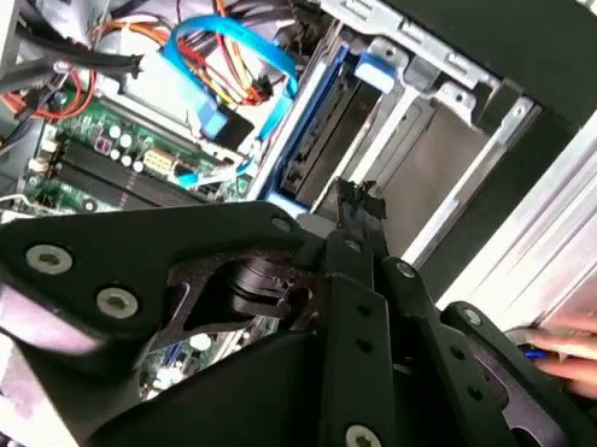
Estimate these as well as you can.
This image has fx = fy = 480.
Estimate the distance that separates the surface at <285, 94> and the surface at <411, 304>. Reply in plain English.
Straight-line distance, the surface at <285, 94> to the surface at <411, 304>: 7.5 inches.
Kindly provide the distance between the surface at <364, 407> and the surface at <565, 288>. Reply in plain English.
The distance of the surface at <364, 407> from the surface at <565, 288> is about 17.1 inches.
Q: distance between the surface at <271, 163> and the surface at <138, 223>? Reply in plain English.
The real-world distance between the surface at <271, 163> and the surface at <138, 223> is approximately 5.7 inches.
At what distance from the camera does the surface at <411, 304> appear? Reply in plain English.
Measured from the camera, the surface at <411, 304> is 4.5 inches away.
